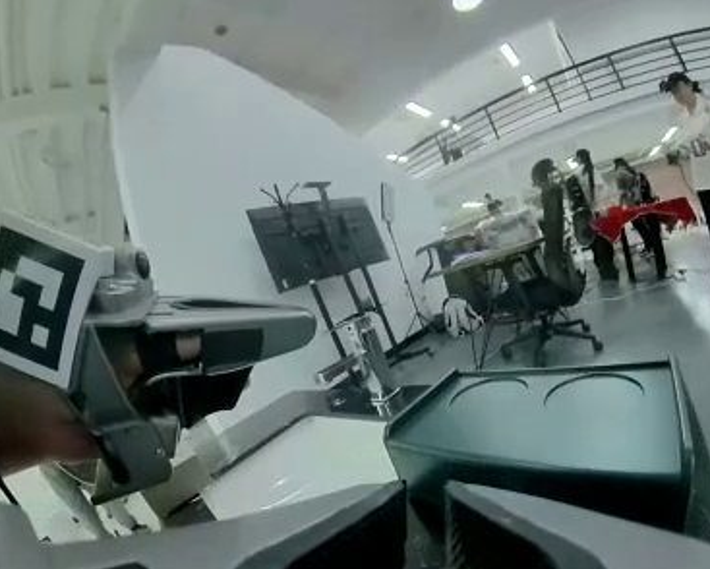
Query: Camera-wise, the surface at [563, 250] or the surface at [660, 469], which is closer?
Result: surface at [660, 469]
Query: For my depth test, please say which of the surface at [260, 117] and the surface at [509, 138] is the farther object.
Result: surface at [509, 138]
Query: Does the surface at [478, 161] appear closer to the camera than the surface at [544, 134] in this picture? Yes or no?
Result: no
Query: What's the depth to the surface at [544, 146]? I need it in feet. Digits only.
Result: 14.7
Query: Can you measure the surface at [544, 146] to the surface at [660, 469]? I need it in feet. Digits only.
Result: 19.8
